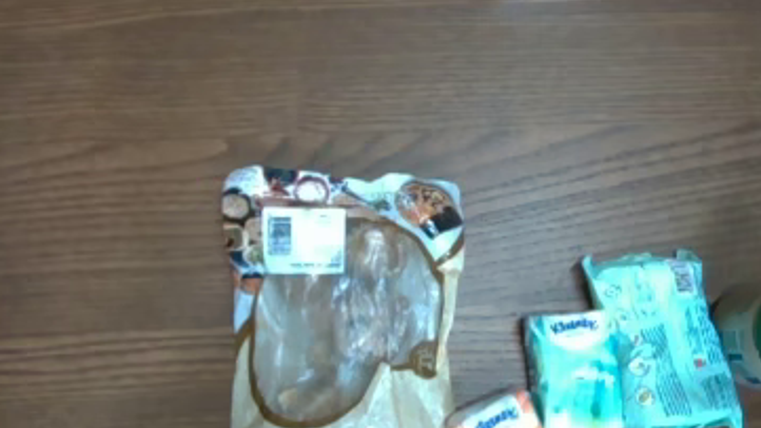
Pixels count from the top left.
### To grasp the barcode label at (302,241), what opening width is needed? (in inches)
1.9

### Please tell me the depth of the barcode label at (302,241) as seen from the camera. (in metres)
0.410

